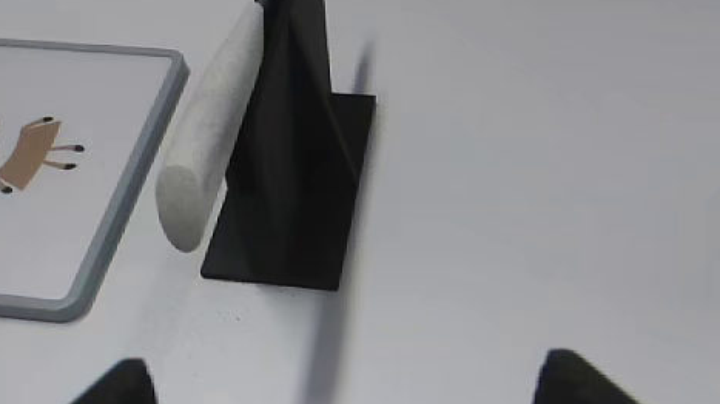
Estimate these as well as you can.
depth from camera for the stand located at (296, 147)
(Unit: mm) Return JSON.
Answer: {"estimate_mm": 416}
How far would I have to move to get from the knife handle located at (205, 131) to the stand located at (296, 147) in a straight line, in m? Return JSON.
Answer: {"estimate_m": 0.134}
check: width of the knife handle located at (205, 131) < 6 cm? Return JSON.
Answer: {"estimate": true}
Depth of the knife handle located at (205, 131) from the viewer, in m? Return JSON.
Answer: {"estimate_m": 0.285}
